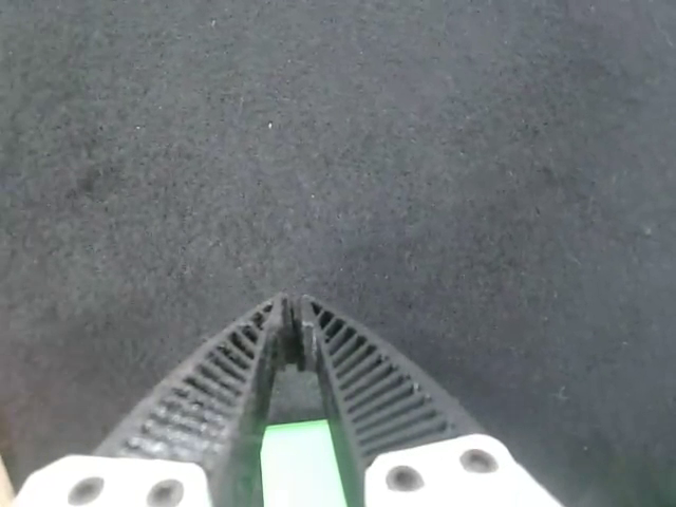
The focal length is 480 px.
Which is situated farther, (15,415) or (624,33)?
(624,33)

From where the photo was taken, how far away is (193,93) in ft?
0.586

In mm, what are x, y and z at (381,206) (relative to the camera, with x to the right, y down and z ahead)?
(18, -14, 170)

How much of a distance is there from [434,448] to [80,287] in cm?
13.6

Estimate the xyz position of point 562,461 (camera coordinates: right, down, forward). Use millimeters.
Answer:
(74, 69, 154)

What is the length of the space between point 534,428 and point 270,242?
0.107m

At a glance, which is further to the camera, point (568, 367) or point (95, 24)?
point (95, 24)

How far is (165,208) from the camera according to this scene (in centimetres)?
17.0

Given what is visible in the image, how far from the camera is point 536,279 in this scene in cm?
16.5

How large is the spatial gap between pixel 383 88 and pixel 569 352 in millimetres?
113

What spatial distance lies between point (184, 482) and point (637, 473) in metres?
0.150

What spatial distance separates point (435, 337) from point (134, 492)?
0.111m

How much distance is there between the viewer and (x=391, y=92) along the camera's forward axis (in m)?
0.178

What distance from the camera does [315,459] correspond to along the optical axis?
148 millimetres

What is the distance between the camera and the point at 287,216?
0.556 ft

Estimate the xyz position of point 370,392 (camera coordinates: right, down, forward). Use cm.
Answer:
(0.7, 2.8, 9.2)

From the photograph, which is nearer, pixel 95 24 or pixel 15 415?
pixel 15 415

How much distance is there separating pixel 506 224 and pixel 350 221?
0.055 m

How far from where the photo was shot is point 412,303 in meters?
0.163

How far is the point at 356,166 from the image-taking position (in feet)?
0.567

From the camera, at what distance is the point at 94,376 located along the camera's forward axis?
0.160 meters
